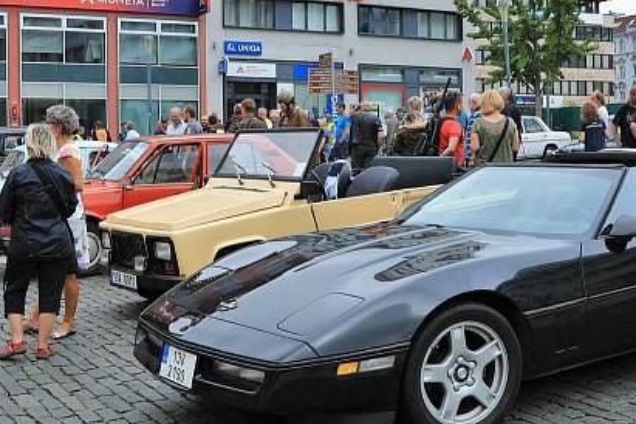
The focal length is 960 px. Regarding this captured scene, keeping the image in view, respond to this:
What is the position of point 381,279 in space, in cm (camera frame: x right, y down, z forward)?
(31, 33, 481)

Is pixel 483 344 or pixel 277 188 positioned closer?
pixel 483 344

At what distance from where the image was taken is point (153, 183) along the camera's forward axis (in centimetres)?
1059

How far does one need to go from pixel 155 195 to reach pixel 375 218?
3.35 meters

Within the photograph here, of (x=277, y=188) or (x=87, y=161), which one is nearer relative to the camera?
(x=277, y=188)

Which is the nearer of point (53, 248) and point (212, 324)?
point (212, 324)

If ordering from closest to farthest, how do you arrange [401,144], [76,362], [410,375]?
1. [410,375]
2. [76,362]
3. [401,144]

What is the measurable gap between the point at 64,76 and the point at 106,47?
90.5 inches

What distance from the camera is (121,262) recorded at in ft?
25.9

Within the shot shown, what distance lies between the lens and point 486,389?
4.87 meters

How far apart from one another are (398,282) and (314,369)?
0.65 metres

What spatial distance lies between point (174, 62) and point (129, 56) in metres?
2.21

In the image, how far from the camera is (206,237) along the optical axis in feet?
24.7

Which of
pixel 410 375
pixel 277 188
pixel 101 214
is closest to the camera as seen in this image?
pixel 410 375

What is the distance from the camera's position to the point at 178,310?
515 cm

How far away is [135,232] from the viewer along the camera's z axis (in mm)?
7734

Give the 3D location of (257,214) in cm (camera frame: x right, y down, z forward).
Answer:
(-49, 2, 780)

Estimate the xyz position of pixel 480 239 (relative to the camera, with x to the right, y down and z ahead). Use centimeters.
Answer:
(90, 15, 545)

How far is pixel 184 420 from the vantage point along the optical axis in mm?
5196

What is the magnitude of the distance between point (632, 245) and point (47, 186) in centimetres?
384

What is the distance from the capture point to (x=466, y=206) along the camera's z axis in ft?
20.0

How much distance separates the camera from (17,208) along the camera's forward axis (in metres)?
6.69

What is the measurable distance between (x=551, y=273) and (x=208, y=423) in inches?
77.7
